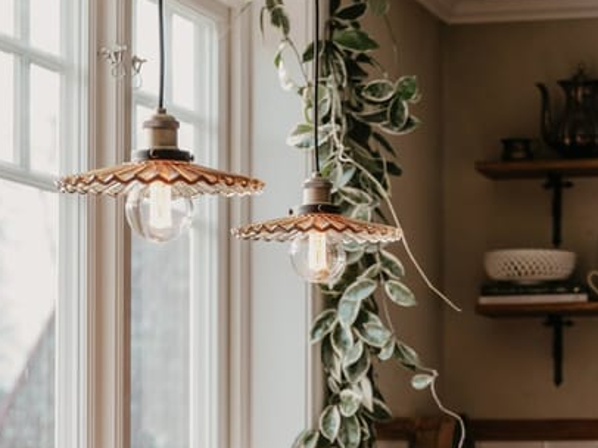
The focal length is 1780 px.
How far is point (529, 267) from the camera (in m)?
4.637
